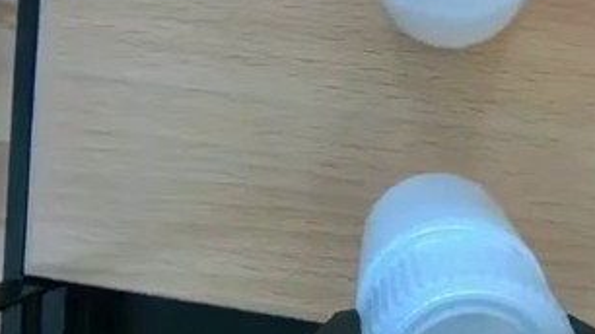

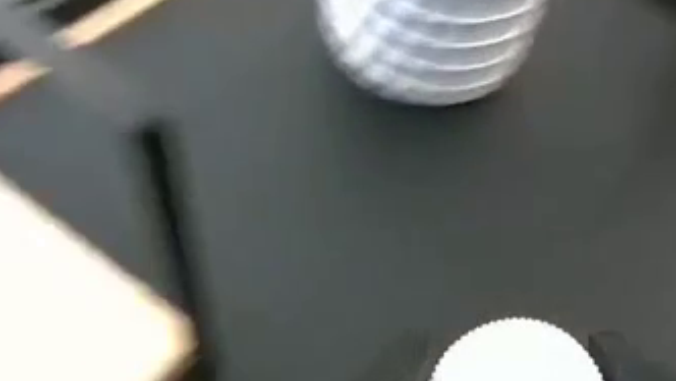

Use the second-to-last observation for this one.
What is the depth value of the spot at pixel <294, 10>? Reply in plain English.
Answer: The spot at pixel <294, 10> appears at a camera distance of 14.7 centimetres.
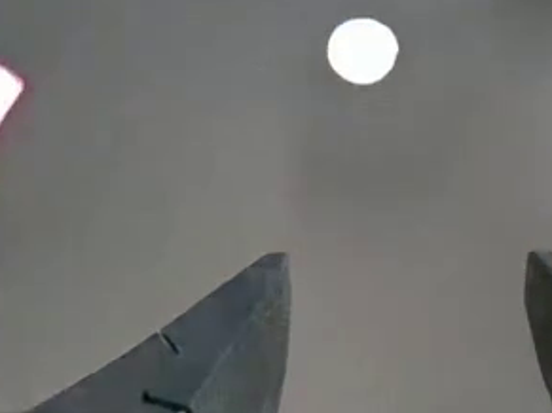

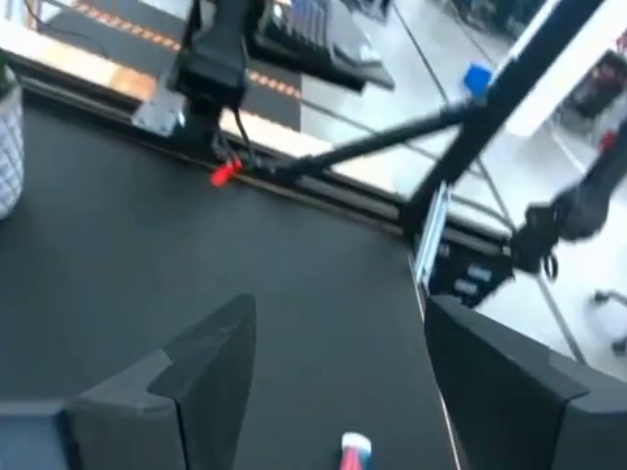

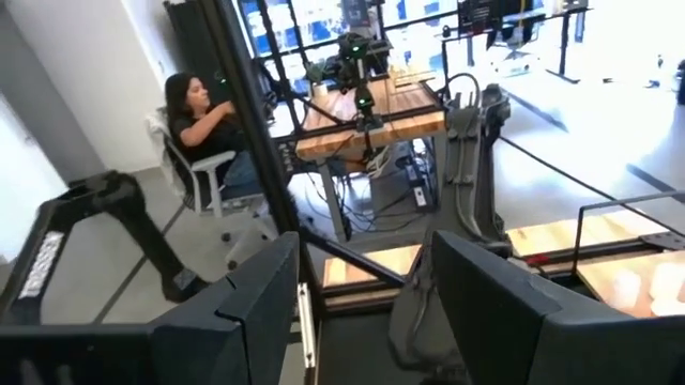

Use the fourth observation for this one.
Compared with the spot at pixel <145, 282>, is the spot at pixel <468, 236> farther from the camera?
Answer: Yes
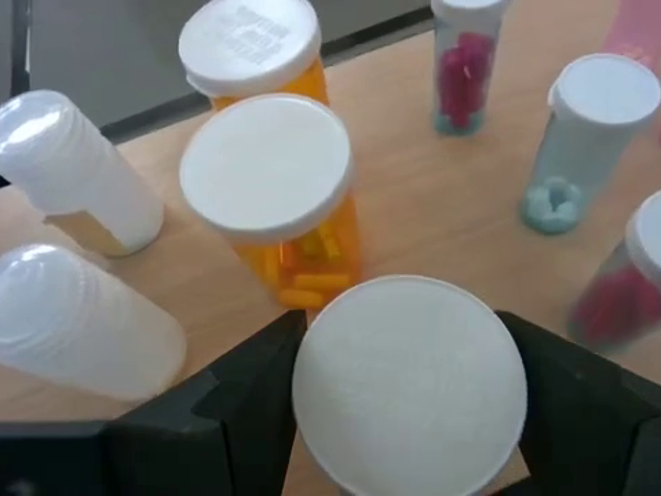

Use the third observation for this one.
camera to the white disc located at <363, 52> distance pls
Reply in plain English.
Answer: From the lens, the white disc located at <363, 52> is about 31.7 centimetres away.
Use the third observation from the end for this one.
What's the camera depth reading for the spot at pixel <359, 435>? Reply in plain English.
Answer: The z-distance from the camera to the spot at pixel <359, 435> is 41.5 centimetres.
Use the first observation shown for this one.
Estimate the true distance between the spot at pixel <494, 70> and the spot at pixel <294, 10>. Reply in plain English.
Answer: Going straight from the spot at pixel <494, 70> to the spot at pixel <294, 10> covers 4.7 centimetres.
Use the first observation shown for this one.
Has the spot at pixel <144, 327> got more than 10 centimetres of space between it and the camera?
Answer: Yes
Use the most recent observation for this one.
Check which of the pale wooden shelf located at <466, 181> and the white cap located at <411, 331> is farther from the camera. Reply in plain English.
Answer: Of the pale wooden shelf located at <466, 181> and the white cap located at <411, 331>, the one with the larger depth is the pale wooden shelf.
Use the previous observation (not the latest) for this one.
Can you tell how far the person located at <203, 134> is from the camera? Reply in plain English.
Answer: The distance between the lens and the person located at <203, 134> is 203.9 centimetres.
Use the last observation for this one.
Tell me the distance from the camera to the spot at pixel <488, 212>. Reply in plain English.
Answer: The image puts the spot at pixel <488, 212> at a depth of 17.1 centimetres.
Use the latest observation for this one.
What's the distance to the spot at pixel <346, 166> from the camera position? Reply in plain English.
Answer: The spot at pixel <346, 166> appears at a camera distance of 11.1 centimetres.
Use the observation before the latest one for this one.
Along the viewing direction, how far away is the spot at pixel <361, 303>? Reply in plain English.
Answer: The spot at pixel <361, 303> has a depth from the camera of 74.4 centimetres.
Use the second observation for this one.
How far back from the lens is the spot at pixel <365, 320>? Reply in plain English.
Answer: Seen from the camera, the spot at pixel <365, 320> lies at a depth of 32.7 centimetres.
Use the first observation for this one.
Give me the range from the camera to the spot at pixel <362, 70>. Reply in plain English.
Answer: In camera coordinates, the spot at pixel <362, 70> has a depth of 14.4 centimetres.
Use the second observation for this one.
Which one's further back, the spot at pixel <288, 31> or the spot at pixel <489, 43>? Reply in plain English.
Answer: Of the pair the spot at pixel <288, 31> and the spot at pixel <489, 43>, the one farther out is the spot at pixel <288, 31>.
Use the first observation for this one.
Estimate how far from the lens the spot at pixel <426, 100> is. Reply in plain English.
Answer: The spot at pixel <426, 100> lies at roughly 14.1 centimetres from the camera.
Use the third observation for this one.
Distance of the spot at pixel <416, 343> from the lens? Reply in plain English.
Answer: The camera sees the spot at pixel <416, 343> at a depth of 33.1 centimetres.
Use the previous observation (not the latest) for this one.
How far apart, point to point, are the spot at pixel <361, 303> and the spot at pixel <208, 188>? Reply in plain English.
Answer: The Euclidean distance from the spot at pixel <361, 303> to the spot at pixel <208, 188> measures 178.4 centimetres.
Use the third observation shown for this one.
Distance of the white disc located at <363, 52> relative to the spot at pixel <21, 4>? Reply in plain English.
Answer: Straight-line distance, the spot at pixel <21, 4> to the white disc located at <363, 52>: 18.1 centimetres.
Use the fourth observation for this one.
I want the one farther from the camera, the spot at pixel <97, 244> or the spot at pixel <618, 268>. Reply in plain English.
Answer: In terms of distance to the camera, between the spot at pixel <97, 244> and the spot at pixel <618, 268> the larger belongs to the spot at pixel <618, 268>.
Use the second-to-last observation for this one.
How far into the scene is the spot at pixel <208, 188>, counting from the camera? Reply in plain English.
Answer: The spot at pixel <208, 188> lies at roughly 226.4 centimetres from the camera.
